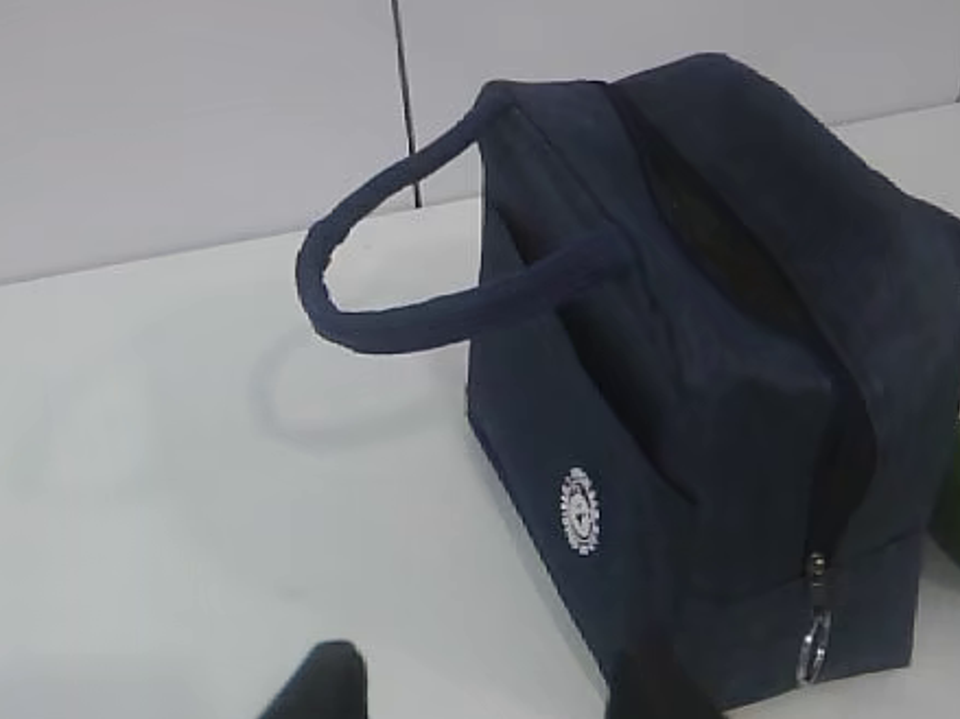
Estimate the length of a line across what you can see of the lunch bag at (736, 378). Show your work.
Real span ~ 25.8 cm
Endpoints: (490, 84), (917, 593)
Span in pixels = sqrt((917 - 490)**2 + (593 - 84)**2) = 664 px
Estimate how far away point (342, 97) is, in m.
0.66
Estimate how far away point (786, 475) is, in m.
0.35
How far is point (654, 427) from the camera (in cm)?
35.5
